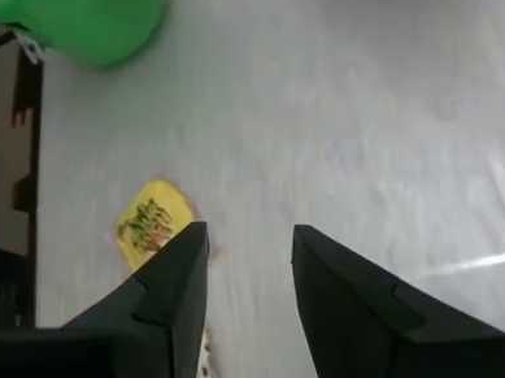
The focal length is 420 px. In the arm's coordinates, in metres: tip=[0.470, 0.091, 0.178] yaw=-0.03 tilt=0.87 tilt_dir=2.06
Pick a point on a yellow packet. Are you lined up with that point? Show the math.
Yellow packet: pixel (157, 214)
Where the gripper would land if lowered straight down: (376, 289)
Gap right in the image: about -0.147 m
Gap up in the image: about 0.059 m
Image right, in the arm's axes = (cos(yaw), sin(yaw)) = (cos(-0.03), sin(-0.03)) = (1.000, -0.030)
Image up, in the arm's axes = (-sin(yaw), cos(yaw)) = (0.030, 1.000)
Move = gap right * image right + gap up * image up = -0.147 * (1.000, -0.030) + 0.059 * (0.030, 1.000) = (-0.145, 0.063) m
New position = tip + move = (0.470, 0.091) + (-0.145, 0.063) = (0.325, 0.154) m
Distance to move = sqrt((-0.145)^2 + 0.063^2) = 0.158 m
Lined up (within 0.02 m)? 0.158 >= 0.02, so no
